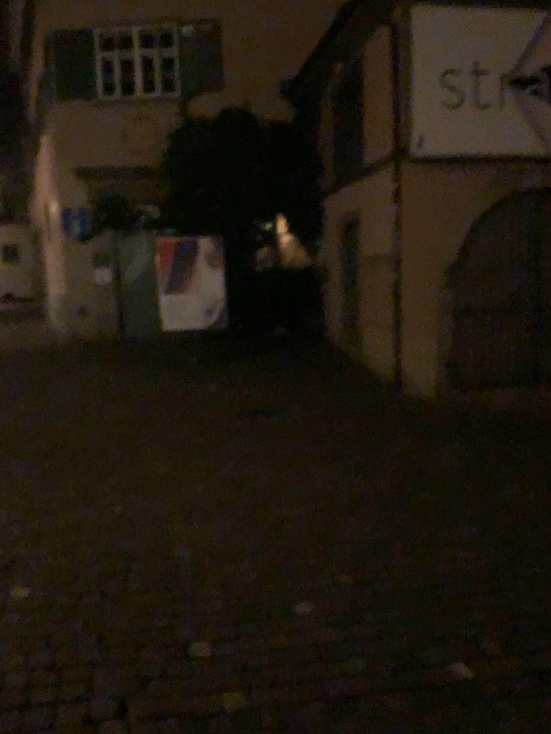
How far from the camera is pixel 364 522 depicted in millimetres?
3949

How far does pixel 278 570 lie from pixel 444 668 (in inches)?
40.2

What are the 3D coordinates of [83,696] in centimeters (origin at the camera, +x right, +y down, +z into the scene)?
(-68, 121, 223)

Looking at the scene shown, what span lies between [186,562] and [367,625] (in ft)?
3.38

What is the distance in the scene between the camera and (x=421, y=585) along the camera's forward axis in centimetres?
317

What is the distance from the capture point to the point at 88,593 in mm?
2943

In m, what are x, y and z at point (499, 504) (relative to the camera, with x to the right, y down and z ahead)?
(1.56, 1.01, 4.31)

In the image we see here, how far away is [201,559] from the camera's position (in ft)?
11.0

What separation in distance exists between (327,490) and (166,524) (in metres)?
1.26

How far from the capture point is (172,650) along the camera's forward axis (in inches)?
100

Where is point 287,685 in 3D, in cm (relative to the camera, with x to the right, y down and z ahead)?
(5, 124, 237)

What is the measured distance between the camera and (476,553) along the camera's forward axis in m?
3.55

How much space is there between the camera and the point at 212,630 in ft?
8.86

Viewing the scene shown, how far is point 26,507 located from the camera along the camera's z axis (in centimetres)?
396

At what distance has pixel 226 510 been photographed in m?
4.04
